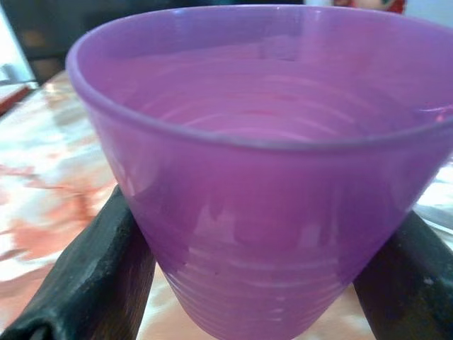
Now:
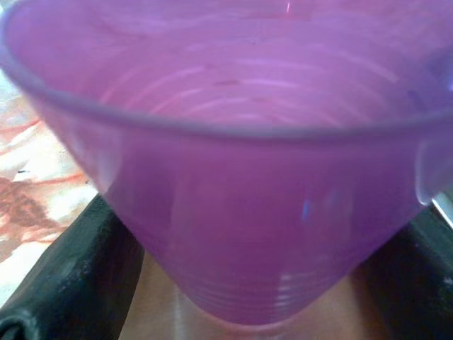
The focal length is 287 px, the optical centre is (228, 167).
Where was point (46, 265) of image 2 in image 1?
on the gripper
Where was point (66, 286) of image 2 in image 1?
on the gripper
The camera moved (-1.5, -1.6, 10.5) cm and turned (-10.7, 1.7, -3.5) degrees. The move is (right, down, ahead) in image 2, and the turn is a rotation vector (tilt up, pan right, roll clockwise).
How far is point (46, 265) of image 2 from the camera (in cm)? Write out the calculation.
Match in image 1: it moves with the camera, so can't triangulate
Depth by eye ≈ 6.0 cm
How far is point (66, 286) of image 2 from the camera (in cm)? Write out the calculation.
Match in image 1: it moves with the camera, so can't triangulate
Depth by eye ≈ 5.5 cm
